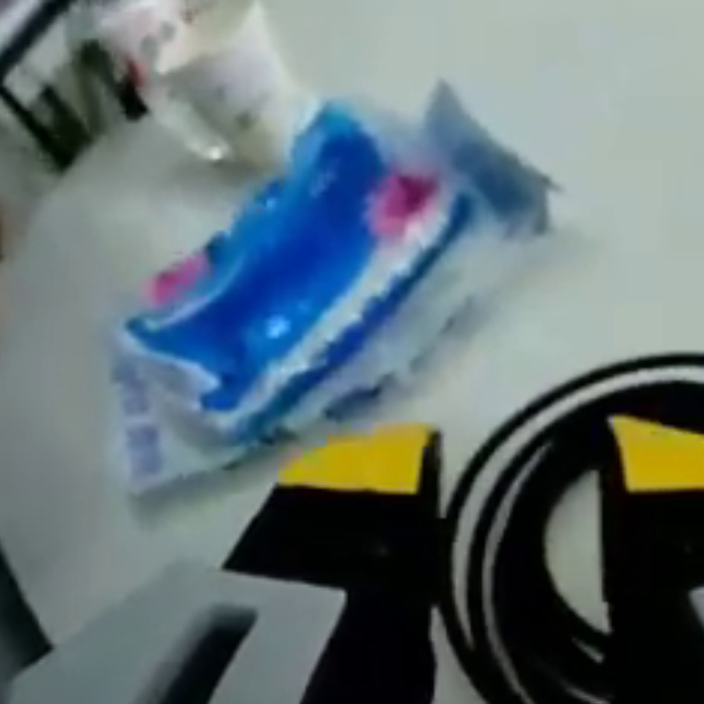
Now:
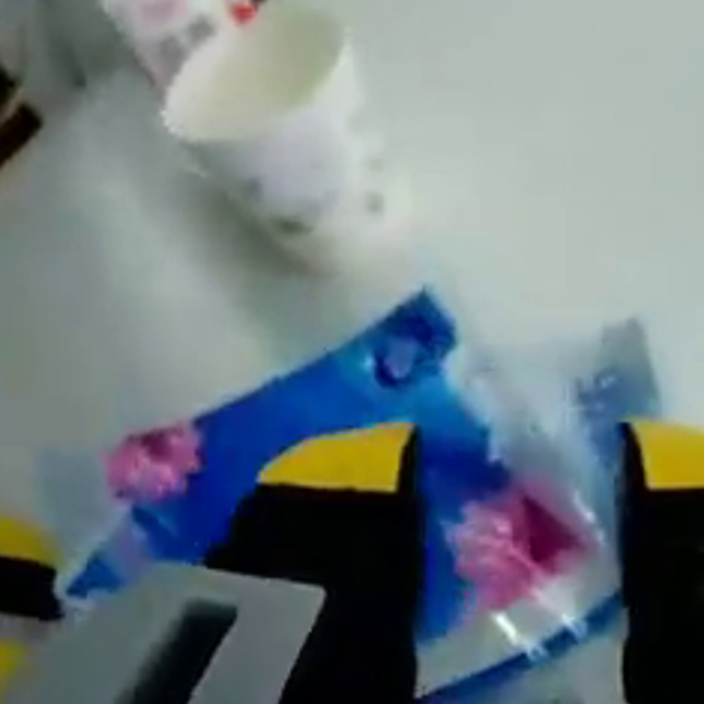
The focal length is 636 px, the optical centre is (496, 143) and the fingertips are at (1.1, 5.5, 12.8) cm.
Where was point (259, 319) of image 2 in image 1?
[236, 205]
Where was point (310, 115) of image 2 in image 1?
[245, 35]
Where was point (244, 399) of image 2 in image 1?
[232, 219]
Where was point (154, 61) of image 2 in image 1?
[139, 57]
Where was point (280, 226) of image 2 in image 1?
[238, 123]
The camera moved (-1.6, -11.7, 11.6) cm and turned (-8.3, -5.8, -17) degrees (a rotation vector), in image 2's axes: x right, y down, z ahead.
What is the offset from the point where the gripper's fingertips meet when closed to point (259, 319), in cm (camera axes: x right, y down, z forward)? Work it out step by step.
Same point in image 1: (236, 205)
Lens distortion: large, but it mostly cancels out here
Corrected for the turn = (236, 205) rotated by (8.3, 5.8, 17) degrees = (313, 46)
Parallax in y = 46 − 319 = -273 px
Pixels from centre = 46 − 143 = -97 px
Depth = (focal length × move down − pixels from centre × move ahead) ÷ parallax = (636 × (-11.7) − (-97) × 11.6) ÷ (-273) = (-7441.2 − (-1125.2)) ÷ (-273) = -6316 ÷ (-273) = 23.1 cm
Right of the camera ≈ -9.3 cm
Down from the camera ≈ 6.9 cm
Offset = (right, down, depth) − fingertips = (-9.3, 6.9, 23.1) − (1.1, 5.5, 12.8) = (-10.4, 1.4, 10.3) cm
Between the fingers? no
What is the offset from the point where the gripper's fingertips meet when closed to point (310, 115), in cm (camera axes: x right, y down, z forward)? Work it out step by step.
Same point in image 1: (245, 35)
Lens distortion: too large to triangulate
Depth by eye ≈ 17.5 cm
Right of the camera ≈ -5.3 cm
Down from the camera ≈ -0.8 cm
Offset = (right, down, depth) − fingertips = (-5.3, -0.8, 17.5) − (1.1, 5.5, 12.8) = (-6.4, -6.3, 4.7) cm
Between the fingers? no
